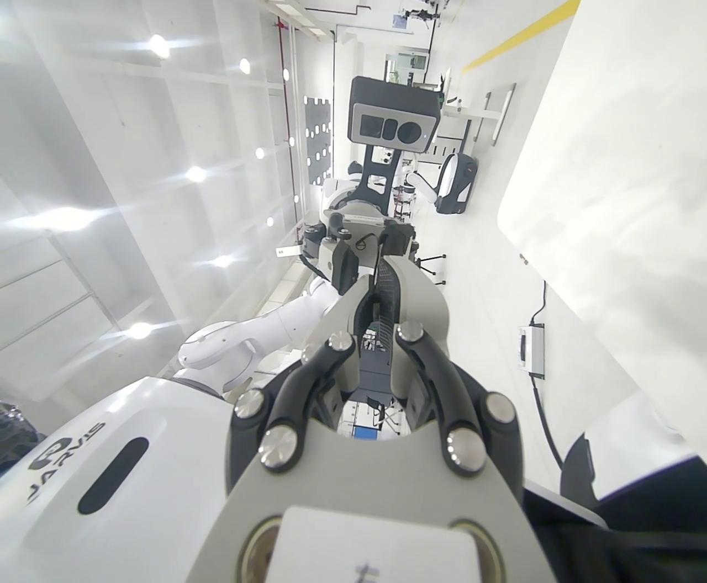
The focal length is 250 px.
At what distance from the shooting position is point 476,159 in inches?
115.36

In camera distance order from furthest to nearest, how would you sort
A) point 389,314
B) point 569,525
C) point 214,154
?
point 214,154 > point 569,525 > point 389,314

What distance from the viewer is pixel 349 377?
0.293ft

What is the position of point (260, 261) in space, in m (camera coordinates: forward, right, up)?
(7.159, -3.319, 0.335)

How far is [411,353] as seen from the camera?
0.083m

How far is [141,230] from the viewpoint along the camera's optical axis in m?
4.263

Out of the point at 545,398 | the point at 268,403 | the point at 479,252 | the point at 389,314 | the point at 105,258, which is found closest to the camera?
the point at 268,403

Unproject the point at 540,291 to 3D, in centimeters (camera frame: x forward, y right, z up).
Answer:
(148.4, 100.3, -11.1)

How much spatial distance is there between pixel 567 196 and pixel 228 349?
0.668 m

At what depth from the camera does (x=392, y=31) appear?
6245 millimetres

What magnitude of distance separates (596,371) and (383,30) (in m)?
8.450

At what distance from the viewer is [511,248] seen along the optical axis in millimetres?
1896

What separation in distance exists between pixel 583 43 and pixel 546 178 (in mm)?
199

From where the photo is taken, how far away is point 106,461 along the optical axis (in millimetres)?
280

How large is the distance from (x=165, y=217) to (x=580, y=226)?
6.036 meters

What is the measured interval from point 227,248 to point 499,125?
6.033 m

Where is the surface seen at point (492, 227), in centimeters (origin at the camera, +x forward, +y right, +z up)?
(227.2, 109.0, 42.4)

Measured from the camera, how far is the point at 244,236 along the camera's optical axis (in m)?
6.427

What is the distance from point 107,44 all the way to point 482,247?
586.1 cm

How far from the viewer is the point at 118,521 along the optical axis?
24.9 centimetres

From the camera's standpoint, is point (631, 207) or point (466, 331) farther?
point (466, 331)

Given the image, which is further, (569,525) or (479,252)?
(479,252)

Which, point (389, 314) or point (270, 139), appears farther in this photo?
point (270, 139)
